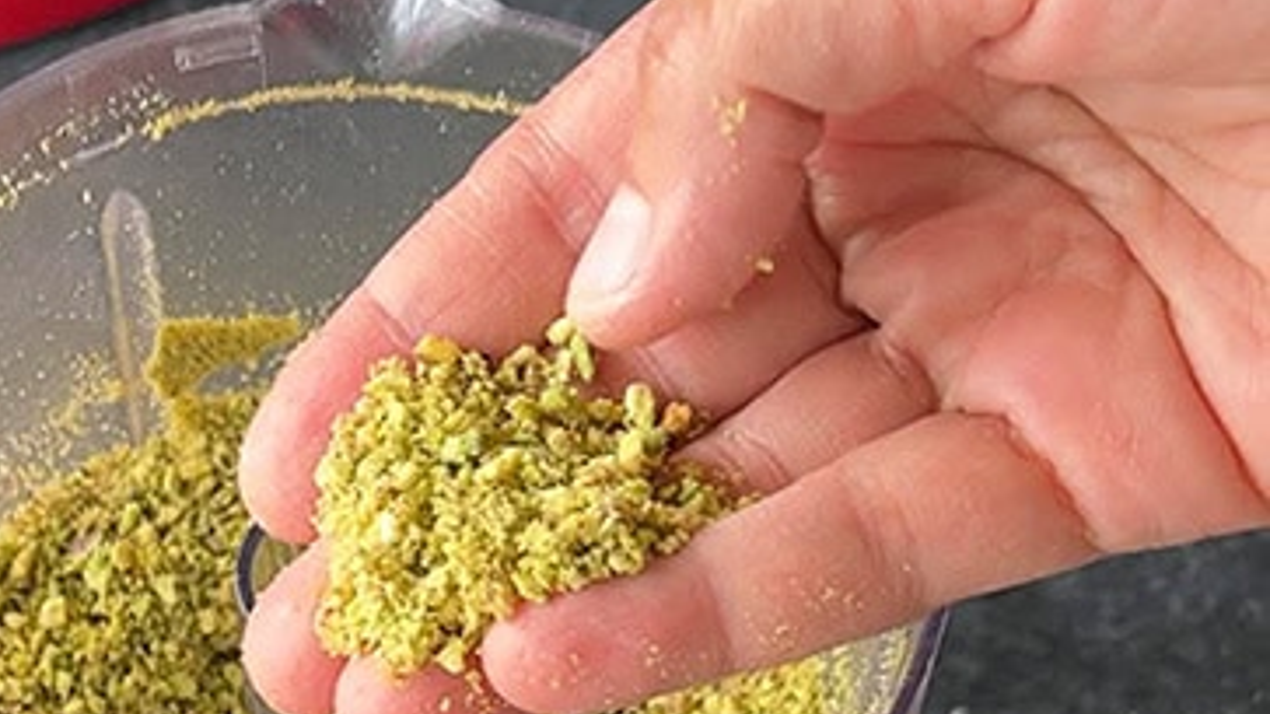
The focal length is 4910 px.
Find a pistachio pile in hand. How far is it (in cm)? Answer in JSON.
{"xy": [495, 495], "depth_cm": 60.9}
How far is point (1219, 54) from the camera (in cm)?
58.6
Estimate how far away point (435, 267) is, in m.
0.64
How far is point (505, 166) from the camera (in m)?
0.65
